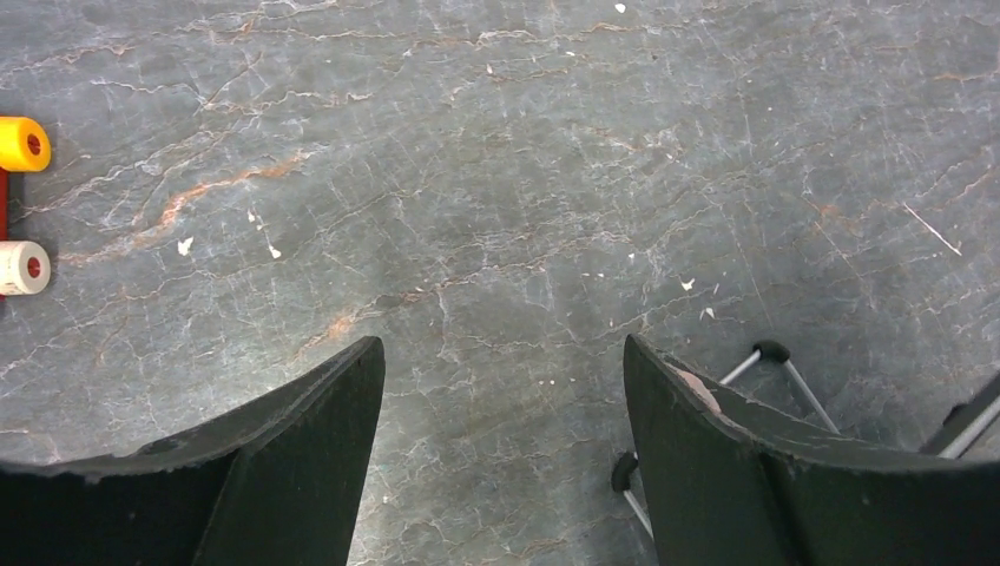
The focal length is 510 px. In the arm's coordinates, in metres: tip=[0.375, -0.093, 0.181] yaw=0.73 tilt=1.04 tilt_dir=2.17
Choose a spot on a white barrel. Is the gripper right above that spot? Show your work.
White barrel: pixel (26, 268)
Going straight down, the gripper lands at: (444, 352)
Error right in the image ≈ -0.213 m
Error up in the image ≈ 0.043 m
Image right, in the arm's axes = (cos(yaw), sin(yaw)) = (cos(0.73), sin(0.73)) = (0.745, 0.667)
Image up, in the arm's axes = (-sin(yaw), cos(yaw)) = (-0.667, 0.745)
Move = error right × image right + error up × image up = -0.213 × (0.745, 0.667) + 0.043 × (-0.667, 0.745) = (-0.187, -0.110) m
Target = tip + move = (0.375, -0.093) + (-0.187, -0.110) = (0.188, -0.203) m
Length of the move = √((-0.187)² + (-0.110)²) = 0.217 m
Lined up (within 0.02 m)? 0.217 ≥ 0.02, so no
